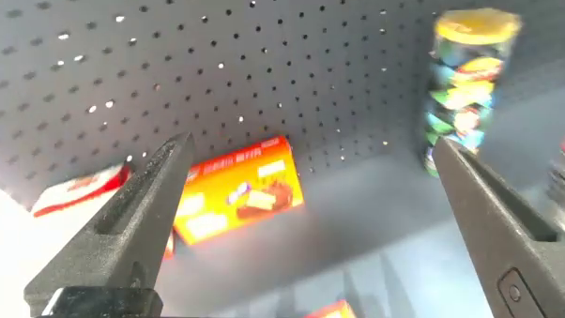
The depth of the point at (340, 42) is three hundred sixty-six millimetres.
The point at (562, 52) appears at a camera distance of five hundred nine millimetres.
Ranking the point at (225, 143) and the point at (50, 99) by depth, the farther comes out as the point at (225, 143).
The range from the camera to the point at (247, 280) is three hundred sixty millimetres.
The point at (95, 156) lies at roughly three hundred forty-two millimetres from the camera.
